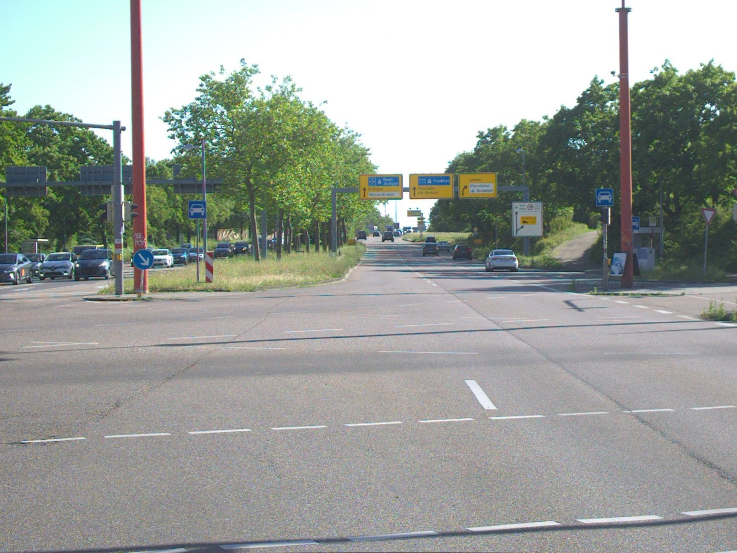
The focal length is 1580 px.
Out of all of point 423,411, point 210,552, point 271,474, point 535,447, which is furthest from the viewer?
point 423,411

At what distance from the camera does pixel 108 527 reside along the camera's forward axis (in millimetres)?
8642

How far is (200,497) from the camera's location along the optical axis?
9.98 m

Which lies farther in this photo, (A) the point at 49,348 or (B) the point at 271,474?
(A) the point at 49,348

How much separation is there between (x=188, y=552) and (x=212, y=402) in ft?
24.5

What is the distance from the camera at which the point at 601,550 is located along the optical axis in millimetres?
7938

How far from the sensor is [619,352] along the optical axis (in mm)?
22313

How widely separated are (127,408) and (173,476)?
4313mm

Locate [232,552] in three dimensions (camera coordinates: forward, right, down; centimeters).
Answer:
(799, -69, 139)

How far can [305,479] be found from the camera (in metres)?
10.5

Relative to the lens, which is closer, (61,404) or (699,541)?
(699,541)

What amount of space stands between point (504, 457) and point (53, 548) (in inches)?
176

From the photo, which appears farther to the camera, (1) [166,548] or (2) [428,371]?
(2) [428,371]

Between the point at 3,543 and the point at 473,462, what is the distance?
413cm

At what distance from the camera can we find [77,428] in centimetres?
1368

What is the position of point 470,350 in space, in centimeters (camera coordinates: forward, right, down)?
(2280, 147, 106)

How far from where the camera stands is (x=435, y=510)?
926 cm

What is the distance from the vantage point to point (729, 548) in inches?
315

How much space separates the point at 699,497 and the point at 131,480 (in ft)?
12.4

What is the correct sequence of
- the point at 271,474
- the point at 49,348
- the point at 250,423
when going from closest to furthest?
1. the point at 271,474
2. the point at 250,423
3. the point at 49,348

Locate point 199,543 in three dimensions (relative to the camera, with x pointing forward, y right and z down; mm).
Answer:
(8259, -881, 1381)

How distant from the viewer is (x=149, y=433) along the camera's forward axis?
13229 millimetres

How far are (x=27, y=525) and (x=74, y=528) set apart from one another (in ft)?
0.85
